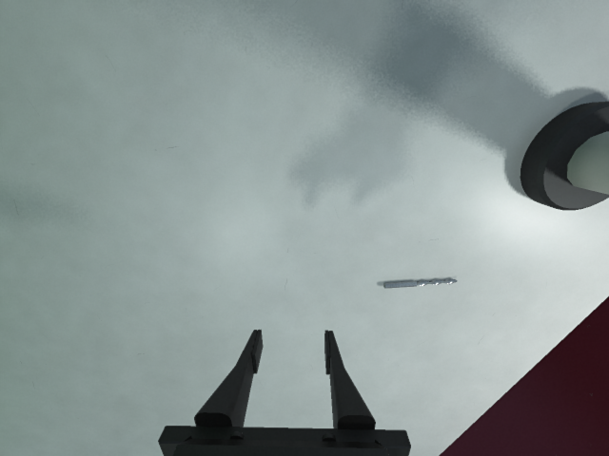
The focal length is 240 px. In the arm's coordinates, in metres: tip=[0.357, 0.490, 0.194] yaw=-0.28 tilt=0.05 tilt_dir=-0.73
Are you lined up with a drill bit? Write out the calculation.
Drill bit: pixel (417, 283)
Spot straight below the gripper: (294, 248)
Offset right in the picture ≈ 0.134 m
Offset up in the picture ≈ -0.045 m
Picture right, in the arm's axes = (cos(yaw), sin(yaw)) = (cos(-0.28), sin(-0.28)) = (0.961, -0.276)
Picture up, in the arm's axes = (-sin(yaw), cos(yaw)) = (0.276, 0.961)
Move = offset right × picture right + offset up × picture up = 0.134 × (0.961, -0.276) + (-0.045) × (0.276, 0.961) = (0.116, -0.080) m
New position = tip + move = (0.357, 0.490) + (0.116, -0.080) = (0.473, 0.410) m
Length of the move = √(0.116² + (-0.080)²) = 0.141 m
Lined up (within 0.02 m)? 0.141 ≥ 0.02, so no
